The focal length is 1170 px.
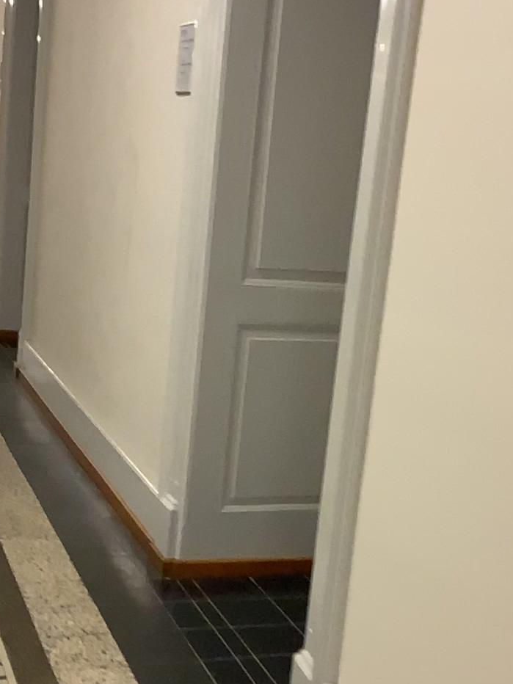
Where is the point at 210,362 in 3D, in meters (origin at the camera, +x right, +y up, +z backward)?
(-0.14, -0.06, -3.56)

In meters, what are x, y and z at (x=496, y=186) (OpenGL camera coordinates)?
(0.43, 0.28, -2.09)

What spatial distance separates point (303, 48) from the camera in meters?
3.54

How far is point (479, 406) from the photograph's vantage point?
211 centimetres

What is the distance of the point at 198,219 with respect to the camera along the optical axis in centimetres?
352

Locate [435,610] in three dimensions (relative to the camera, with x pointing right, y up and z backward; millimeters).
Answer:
(343, -515, -2215)

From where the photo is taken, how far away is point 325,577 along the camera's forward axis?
8.61 feet

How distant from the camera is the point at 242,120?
3.51m

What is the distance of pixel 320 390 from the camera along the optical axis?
3835mm

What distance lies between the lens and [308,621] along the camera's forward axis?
2.70 metres

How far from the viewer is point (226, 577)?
374 cm

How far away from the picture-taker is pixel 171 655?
3.15 m
